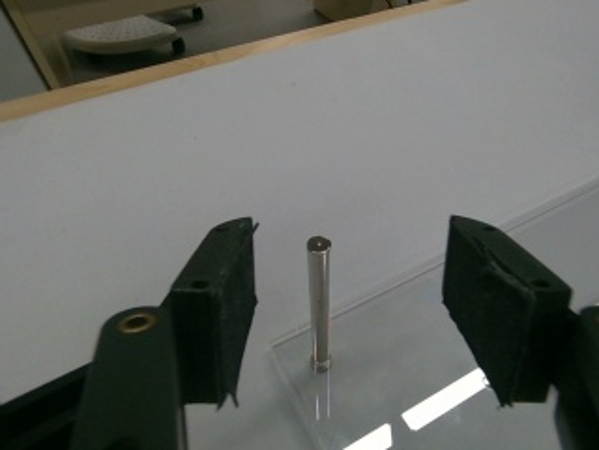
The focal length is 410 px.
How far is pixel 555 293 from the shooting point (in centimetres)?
6.9

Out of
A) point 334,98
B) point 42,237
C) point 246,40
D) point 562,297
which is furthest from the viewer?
point 246,40

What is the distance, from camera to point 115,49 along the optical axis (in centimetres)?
153.7

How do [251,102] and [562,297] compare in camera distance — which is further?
[251,102]

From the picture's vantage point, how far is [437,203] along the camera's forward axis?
0.672ft

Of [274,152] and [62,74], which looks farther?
[62,74]

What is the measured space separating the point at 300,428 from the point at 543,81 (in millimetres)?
278

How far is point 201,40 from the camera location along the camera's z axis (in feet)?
5.660

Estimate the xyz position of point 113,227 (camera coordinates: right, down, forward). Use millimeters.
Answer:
(-93, 1, 204)

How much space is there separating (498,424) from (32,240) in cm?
21.6

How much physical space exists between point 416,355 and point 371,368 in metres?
0.018

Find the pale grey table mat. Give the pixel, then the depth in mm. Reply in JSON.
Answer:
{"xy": [195, 141], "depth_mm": 249}

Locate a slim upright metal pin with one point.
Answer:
(319, 302)

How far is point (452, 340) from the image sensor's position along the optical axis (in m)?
0.156

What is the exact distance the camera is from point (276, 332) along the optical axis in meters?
0.162

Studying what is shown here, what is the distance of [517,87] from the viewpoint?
0.275 metres

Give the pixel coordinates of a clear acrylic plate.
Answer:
(399,375)

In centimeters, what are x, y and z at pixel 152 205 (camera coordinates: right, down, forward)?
(-7.7, -1.0, 21.4)

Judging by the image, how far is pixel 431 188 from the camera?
21.2cm

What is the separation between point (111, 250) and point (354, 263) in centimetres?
11.5
